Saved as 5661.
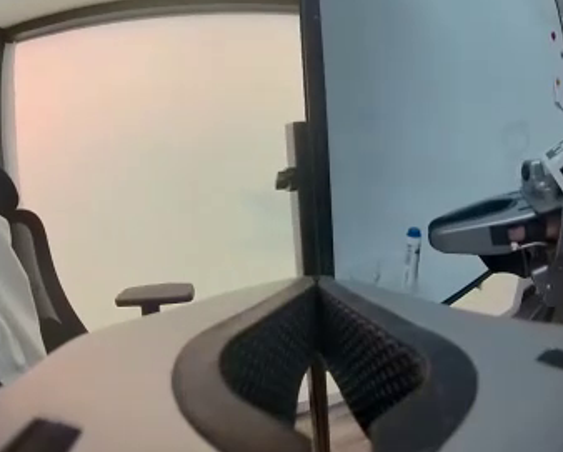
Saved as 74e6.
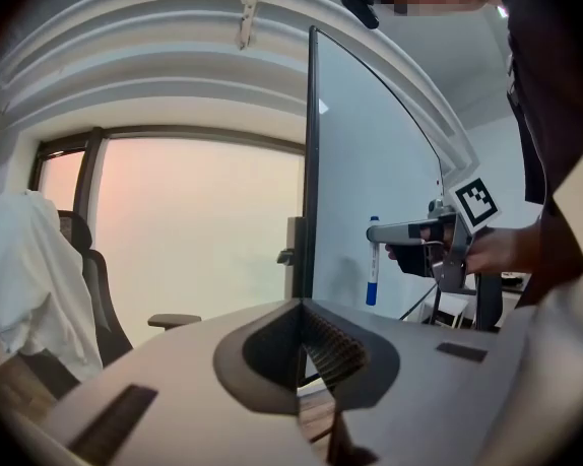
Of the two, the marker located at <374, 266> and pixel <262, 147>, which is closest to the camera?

marker located at <374, 266>

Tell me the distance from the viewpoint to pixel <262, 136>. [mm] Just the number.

961

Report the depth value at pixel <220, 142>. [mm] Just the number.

913

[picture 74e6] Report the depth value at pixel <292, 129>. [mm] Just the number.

878

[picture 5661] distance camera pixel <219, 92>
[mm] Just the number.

937

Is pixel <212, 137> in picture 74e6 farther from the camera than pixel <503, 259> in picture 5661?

Yes

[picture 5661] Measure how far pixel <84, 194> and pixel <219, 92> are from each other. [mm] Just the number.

738

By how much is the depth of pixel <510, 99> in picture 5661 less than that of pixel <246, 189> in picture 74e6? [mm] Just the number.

635

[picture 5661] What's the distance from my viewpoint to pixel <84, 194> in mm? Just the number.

968

